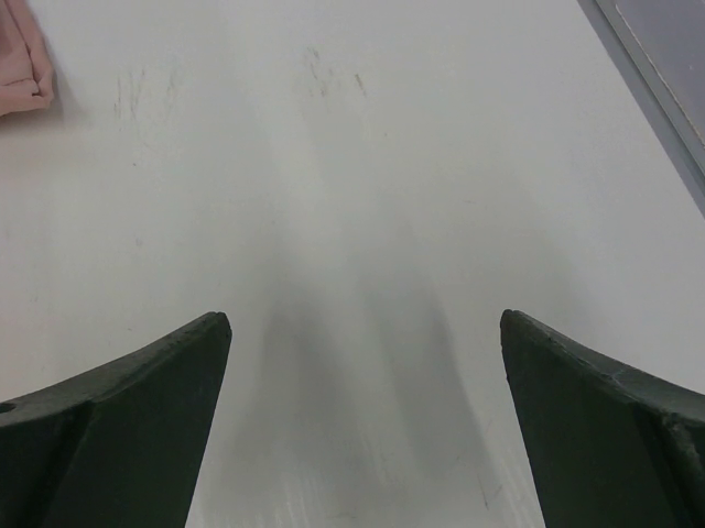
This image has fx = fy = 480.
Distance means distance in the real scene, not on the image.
The segment joining point 95,207 and point 567,322 has a length of 208 mm.
Relative to the camera, point 95,207 sits at a depth of 202 mm.
Point 610,406 and point 367,322 are 121 mm apart.
Subtracting the depth of point 367,322 from that of point 67,26 gives 41 mm.
The direct distance between point 17,367 and point 393,204 works out to 161 mm.
From the camera's viewpoint, the farther of point 17,367 and point 567,322 is point 567,322.
